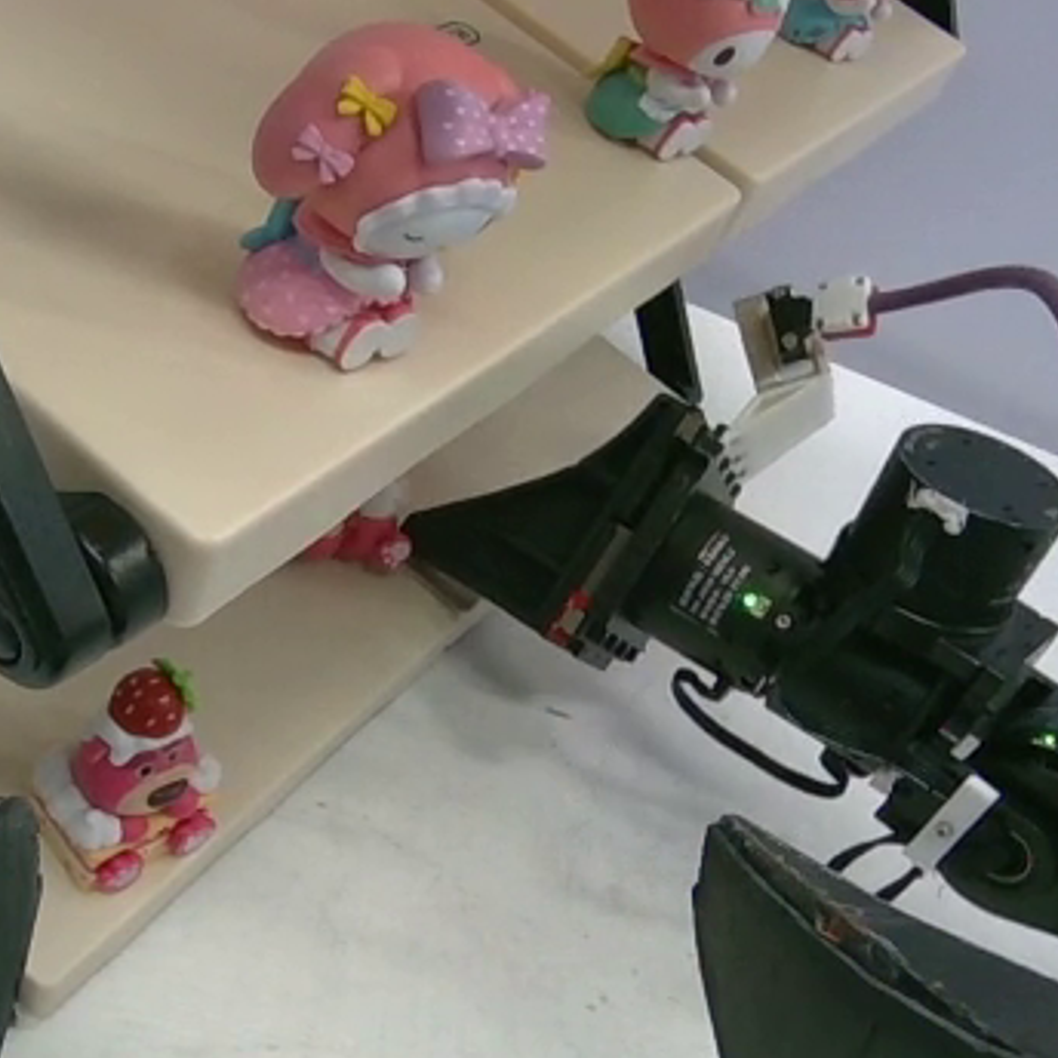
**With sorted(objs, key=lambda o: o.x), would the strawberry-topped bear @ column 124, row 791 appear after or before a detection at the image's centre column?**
before

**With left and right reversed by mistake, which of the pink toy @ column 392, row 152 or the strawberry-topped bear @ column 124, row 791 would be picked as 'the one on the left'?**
the pink toy

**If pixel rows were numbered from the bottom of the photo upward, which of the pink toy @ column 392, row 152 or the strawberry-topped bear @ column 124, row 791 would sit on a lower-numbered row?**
the strawberry-topped bear

